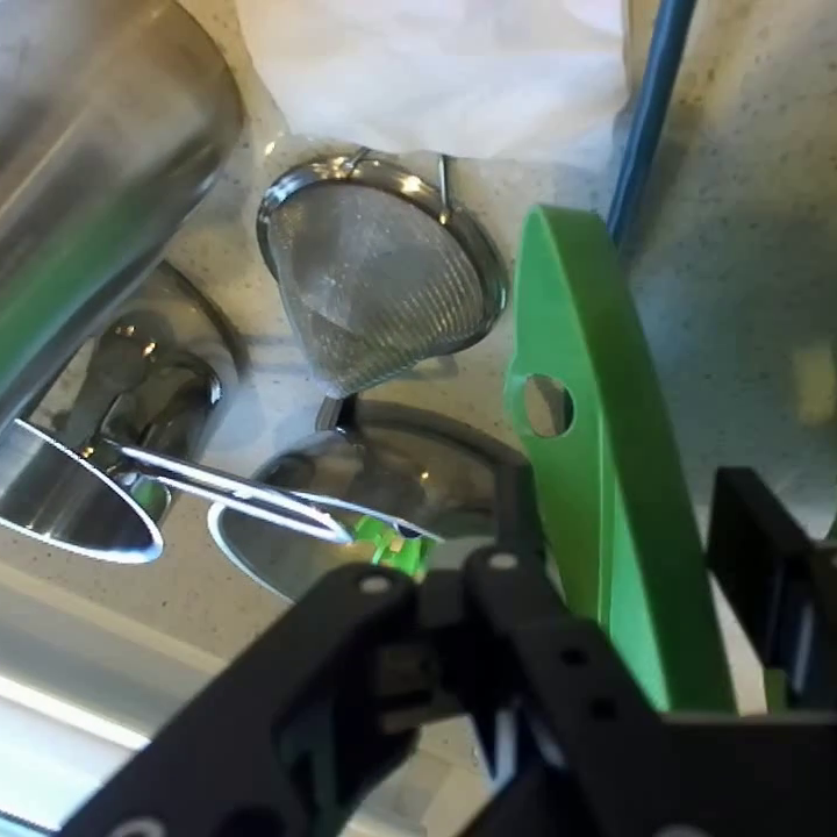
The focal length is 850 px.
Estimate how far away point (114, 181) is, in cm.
24.2
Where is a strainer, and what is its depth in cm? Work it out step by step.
Position in the image: (381, 259)
Edges: (339, 155), (422, 359)
Size in pixels = sqrt((422 - 339)^2 + (359 - 155)^2) = 220 px
Actual size ≈ 7.4 cm
Depth = focal length * actual size / size in pixels = 850 * 7.4 / 220 = 28.6 cm
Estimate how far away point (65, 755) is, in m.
0.592
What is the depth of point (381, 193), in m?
0.282
